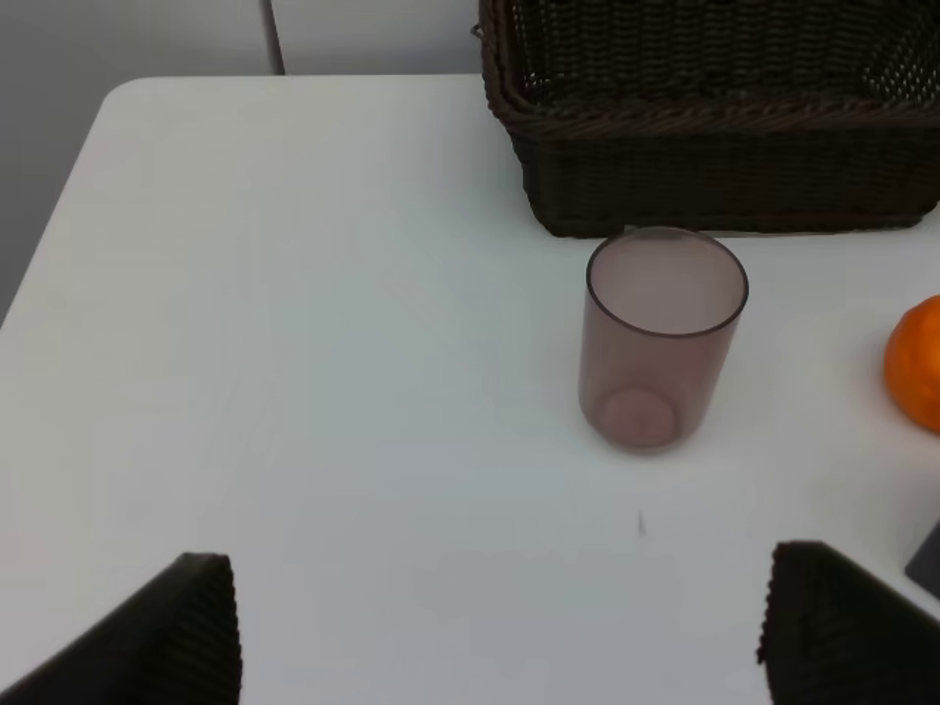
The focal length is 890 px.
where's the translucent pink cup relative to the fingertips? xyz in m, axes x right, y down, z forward [0.083, -0.063, 0.283]
